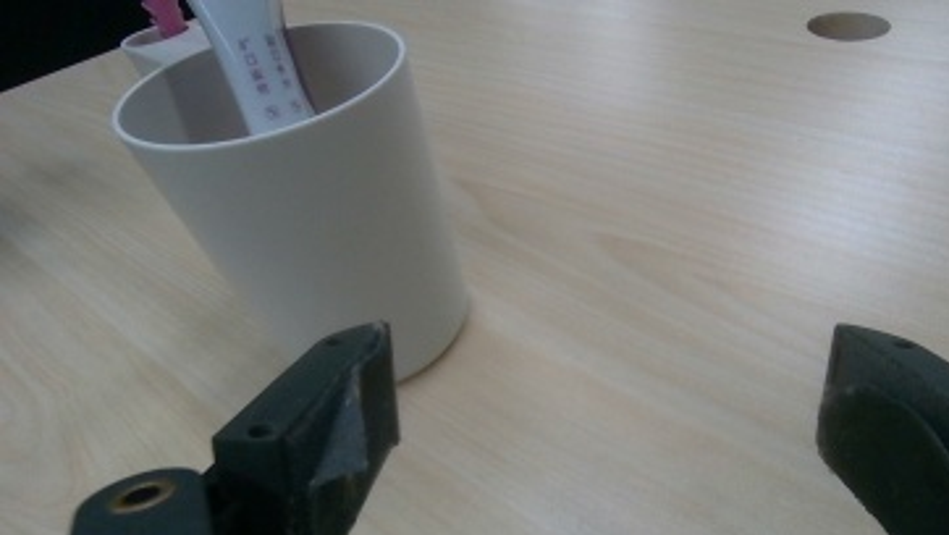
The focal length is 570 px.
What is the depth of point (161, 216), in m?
0.294
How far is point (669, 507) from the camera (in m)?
0.157
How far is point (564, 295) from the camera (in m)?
0.220
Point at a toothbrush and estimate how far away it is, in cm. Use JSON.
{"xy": [252, 59], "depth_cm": 14.4}
